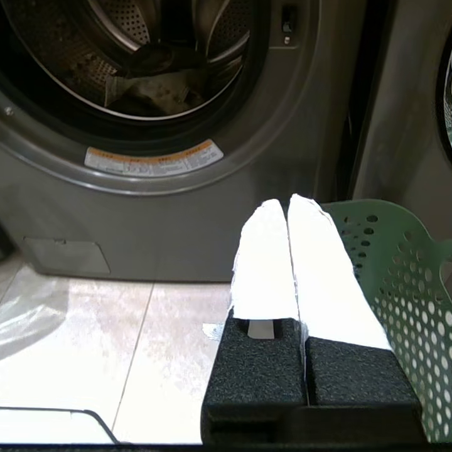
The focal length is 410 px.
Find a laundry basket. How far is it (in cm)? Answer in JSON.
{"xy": [441, 346], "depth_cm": 60.3}
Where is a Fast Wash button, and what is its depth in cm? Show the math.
Position in the image: (176, 164)
Edge pixels: (85, 164), (223, 155)
Size in pixels = √((223 − 85)² + (164 − 155)²) = 138 px
Real size ≈ 25.0 cm
Distance from the camera = focal length × real size ÷ size in pixels = 410 × 25.0 ÷ 138 = 74.3 cm
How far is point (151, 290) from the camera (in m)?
0.94
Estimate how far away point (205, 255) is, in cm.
86.5
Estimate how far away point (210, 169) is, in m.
0.71
